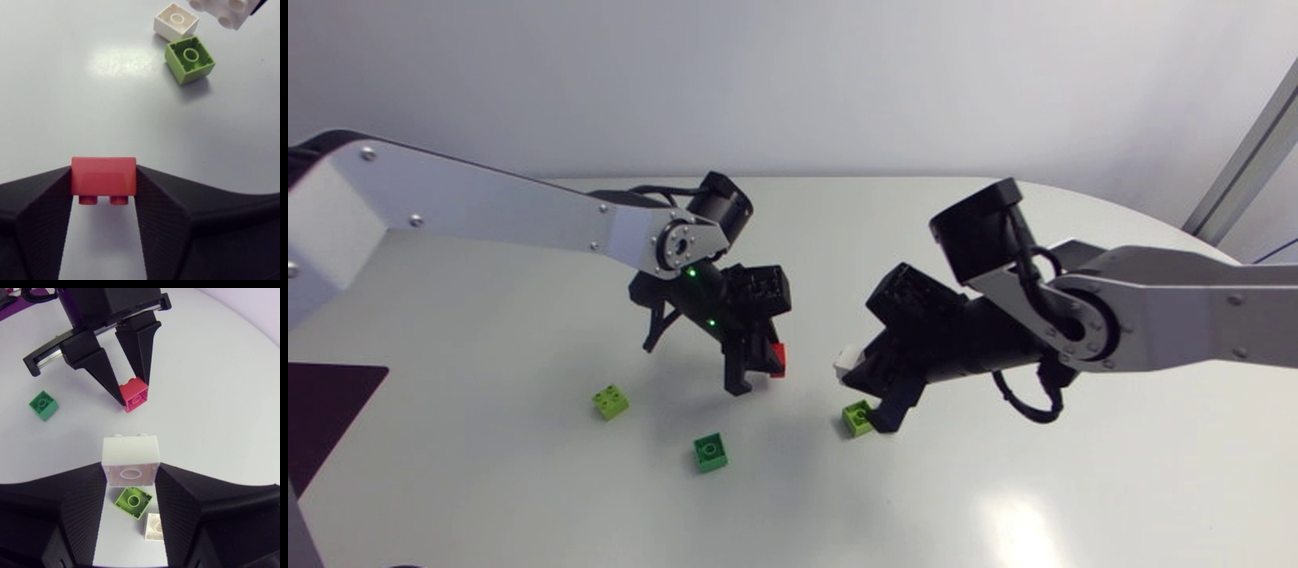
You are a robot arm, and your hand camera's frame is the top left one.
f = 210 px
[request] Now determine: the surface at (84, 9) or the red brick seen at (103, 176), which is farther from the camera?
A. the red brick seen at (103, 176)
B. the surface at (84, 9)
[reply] B.
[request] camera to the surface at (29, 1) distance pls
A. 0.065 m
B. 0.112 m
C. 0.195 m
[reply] C.
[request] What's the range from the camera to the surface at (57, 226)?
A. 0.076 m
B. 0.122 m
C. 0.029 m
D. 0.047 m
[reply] A.
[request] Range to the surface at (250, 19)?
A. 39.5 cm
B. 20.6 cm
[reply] B.
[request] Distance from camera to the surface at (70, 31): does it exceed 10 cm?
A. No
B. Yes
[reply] B.
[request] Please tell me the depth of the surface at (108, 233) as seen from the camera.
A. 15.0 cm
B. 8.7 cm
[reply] A.
